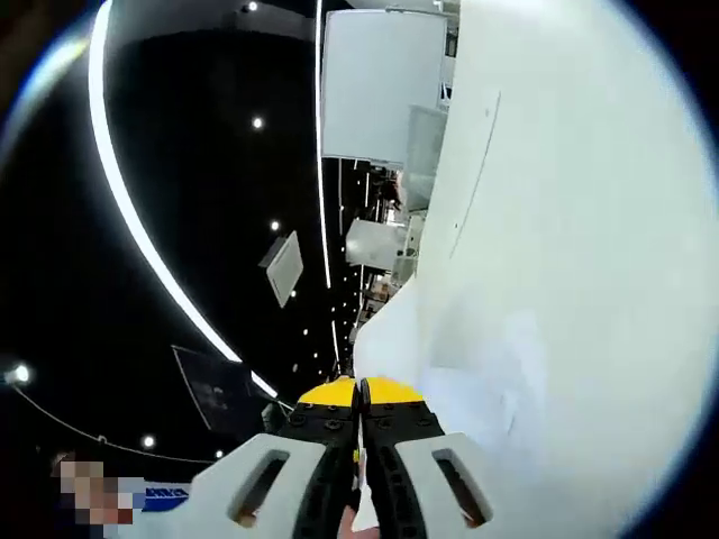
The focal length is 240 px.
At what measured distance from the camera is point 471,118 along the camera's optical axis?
0.340 meters

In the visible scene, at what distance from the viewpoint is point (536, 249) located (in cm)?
12.9

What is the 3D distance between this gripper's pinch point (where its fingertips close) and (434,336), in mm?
314

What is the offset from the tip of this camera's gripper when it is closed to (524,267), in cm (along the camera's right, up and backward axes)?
(10.8, 5.9, -1.6)

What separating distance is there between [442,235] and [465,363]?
37.6 cm

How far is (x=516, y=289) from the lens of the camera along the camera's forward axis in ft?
0.494

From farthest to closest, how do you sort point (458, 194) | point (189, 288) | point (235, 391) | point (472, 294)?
point (189, 288) → point (235, 391) → point (458, 194) → point (472, 294)

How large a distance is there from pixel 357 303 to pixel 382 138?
5138mm

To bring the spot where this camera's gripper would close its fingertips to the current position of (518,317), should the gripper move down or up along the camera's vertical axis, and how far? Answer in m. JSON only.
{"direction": "up", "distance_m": 0.024}

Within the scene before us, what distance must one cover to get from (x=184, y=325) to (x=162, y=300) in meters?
0.444

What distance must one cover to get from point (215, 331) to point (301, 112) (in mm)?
3571

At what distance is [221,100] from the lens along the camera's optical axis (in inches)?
70.52

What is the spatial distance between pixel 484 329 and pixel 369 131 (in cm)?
115.1

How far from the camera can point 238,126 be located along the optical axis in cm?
221.6

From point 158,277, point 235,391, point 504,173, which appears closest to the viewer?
point 504,173

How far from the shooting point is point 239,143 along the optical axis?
234.6cm

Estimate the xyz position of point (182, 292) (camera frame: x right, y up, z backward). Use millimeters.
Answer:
(-1575, -176, -1660)

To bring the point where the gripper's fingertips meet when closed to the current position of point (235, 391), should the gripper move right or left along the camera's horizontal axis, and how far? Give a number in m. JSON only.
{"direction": "left", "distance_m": 0.498}

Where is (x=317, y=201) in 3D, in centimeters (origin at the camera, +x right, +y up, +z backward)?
(-86.9, 143.8, -458.6)

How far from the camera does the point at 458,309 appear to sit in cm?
29.7

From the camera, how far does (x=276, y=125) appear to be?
2.850 metres

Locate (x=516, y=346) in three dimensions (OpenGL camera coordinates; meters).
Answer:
(0.107, -0.051, -0.131)

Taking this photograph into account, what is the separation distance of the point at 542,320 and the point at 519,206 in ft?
0.337

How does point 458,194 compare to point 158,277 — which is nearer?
point 458,194

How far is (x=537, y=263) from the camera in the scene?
0.126m

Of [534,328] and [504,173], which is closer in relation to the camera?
[534,328]

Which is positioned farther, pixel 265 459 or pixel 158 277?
pixel 158 277
